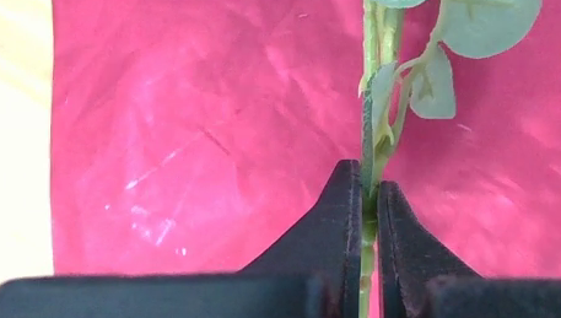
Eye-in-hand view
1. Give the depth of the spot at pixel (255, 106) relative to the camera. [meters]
Approximately 0.189 m
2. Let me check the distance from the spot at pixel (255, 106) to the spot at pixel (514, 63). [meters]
Approximately 0.092 m
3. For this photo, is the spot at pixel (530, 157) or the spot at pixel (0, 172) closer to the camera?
The spot at pixel (530, 157)
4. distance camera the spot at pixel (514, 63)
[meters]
Approximately 0.171 m
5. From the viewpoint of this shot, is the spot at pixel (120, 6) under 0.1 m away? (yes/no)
No
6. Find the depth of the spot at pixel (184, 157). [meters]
Approximately 0.196 m
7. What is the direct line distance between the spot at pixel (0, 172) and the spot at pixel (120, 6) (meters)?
Approximately 0.076 m
